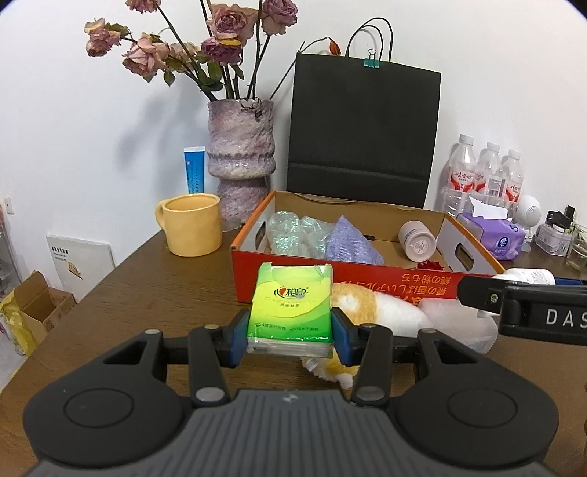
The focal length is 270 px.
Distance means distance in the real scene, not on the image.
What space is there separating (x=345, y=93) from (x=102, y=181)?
2.332 ft

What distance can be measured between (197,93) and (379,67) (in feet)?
1.320

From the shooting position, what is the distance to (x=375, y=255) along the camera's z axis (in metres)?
0.384

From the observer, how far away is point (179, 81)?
526mm

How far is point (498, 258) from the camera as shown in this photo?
1.434 feet

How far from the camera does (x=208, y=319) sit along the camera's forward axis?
290 mm

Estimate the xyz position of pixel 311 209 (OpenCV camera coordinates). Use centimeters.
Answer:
(3.7, -6.8, 48.9)

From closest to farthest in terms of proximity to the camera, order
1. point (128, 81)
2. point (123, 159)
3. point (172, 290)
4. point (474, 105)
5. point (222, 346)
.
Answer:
point (222, 346) < point (172, 290) < point (474, 105) < point (128, 81) < point (123, 159)

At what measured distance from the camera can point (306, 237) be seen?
1.263 ft

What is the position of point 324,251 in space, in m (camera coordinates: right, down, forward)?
(0.043, 0.005, 0.357)

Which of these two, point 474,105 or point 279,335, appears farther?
point 474,105

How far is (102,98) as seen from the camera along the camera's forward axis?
1.804 feet

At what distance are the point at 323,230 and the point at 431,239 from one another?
0.609 feet

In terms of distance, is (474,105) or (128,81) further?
(128,81)

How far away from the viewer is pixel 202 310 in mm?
303

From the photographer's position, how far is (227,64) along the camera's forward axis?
0.360 metres

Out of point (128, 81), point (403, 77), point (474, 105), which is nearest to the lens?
point (403, 77)

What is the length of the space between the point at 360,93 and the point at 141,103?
1.757 ft

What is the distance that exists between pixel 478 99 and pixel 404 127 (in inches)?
10.56

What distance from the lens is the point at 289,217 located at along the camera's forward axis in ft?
1.382

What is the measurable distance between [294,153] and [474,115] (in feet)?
1.409

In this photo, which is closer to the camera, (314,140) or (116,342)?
(116,342)

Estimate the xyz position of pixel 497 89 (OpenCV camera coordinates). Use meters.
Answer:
(0.478, -0.365, 0.416)
